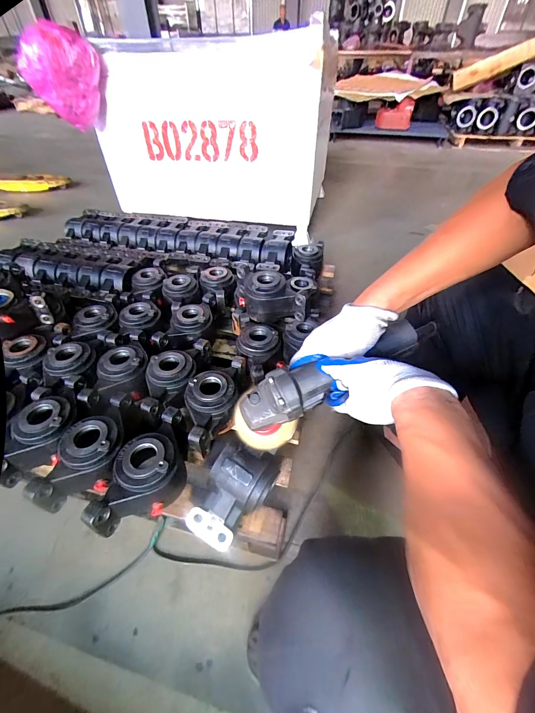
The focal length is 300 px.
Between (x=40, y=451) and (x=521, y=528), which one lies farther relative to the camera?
(x=40, y=451)

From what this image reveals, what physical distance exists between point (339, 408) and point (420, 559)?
0.224 m

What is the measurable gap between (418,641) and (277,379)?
0.943 feet

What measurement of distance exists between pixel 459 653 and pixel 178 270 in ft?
4.040

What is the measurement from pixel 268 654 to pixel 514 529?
16.5 centimetres

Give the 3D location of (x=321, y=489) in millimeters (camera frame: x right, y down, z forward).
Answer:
(123, 301, 690)

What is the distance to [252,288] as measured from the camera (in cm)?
75.5

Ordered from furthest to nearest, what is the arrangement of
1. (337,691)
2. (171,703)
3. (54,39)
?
(54,39) → (171,703) → (337,691)

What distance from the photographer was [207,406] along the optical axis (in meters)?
0.611

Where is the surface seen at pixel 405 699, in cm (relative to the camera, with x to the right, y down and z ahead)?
(6.9, 17.2, 15.2)

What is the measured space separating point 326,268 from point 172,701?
117.8cm

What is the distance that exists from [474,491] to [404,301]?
0.248 metres

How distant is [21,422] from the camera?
569 millimetres

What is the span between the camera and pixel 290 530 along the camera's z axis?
63.4 centimetres

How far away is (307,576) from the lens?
20.2 cm

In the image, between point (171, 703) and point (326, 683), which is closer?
point (326, 683)

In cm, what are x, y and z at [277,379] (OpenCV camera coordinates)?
(1.4, 3.2, 41.7)

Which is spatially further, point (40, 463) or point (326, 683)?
point (40, 463)

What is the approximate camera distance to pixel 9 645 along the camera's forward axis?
50.2 centimetres

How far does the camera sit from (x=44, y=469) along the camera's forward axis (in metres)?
0.606

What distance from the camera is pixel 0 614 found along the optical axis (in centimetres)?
53.3

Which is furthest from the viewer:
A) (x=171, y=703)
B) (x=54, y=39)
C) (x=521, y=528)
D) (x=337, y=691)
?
(x=54, y=39)

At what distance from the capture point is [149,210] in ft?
5.603
